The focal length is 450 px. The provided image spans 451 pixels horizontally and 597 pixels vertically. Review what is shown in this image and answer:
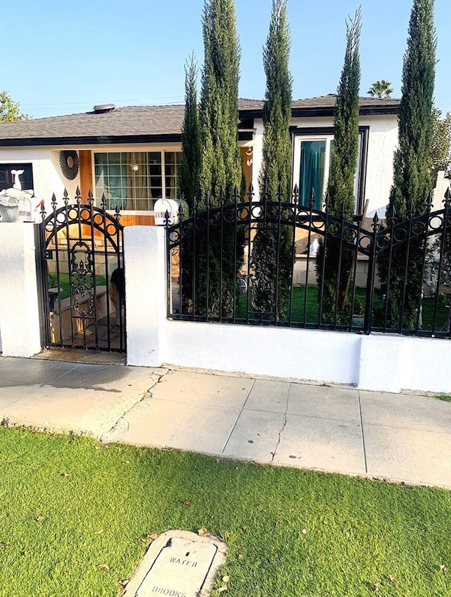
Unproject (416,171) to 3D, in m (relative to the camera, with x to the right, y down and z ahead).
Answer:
(2.45, -1.62, 5.73)

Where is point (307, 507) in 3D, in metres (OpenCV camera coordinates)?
(0.53, 1.36, 2.91)

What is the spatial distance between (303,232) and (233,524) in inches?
323

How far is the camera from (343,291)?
6870mm

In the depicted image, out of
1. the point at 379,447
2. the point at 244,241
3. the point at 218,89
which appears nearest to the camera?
the point at 379,447

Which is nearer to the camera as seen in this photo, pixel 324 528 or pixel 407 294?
pixel 324 528

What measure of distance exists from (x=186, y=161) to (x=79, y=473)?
230 inches

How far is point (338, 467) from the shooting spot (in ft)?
11.1

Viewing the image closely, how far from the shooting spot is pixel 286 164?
22.1 feet

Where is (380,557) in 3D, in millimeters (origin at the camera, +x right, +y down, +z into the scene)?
(862, 1444, 2488)

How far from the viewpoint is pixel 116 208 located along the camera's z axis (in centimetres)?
526

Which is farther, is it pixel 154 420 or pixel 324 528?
pixel 154 420

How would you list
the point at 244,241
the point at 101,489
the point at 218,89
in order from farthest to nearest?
1. the point at 244,241
2. the point at 218,89
3. the point at 101,489

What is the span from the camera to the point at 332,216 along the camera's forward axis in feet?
16.1

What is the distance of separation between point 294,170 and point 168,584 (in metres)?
9.67

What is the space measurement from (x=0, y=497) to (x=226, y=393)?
2.37 m

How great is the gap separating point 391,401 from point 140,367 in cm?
292

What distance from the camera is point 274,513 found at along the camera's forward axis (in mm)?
2858

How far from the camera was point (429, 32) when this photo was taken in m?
5.50

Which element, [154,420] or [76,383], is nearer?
[154,420]

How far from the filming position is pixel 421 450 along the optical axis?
11.9 ft

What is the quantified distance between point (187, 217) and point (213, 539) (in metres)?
4.76

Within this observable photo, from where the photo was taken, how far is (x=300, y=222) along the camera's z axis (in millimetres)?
4969
